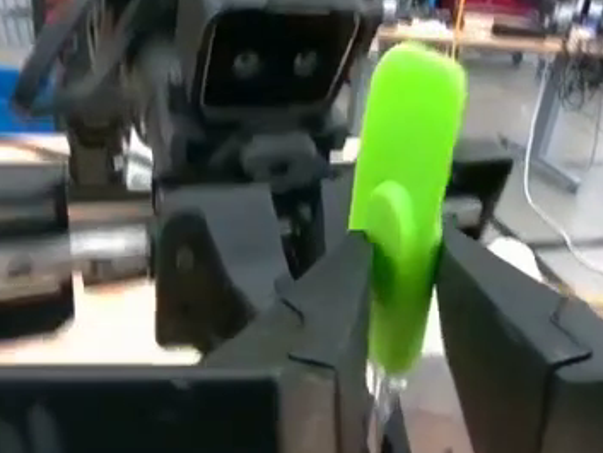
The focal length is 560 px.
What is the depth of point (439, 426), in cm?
35.2
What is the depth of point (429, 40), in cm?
225.4
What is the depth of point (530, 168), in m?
3.018
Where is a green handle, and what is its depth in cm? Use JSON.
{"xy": [405, 171], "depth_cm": 9.7}
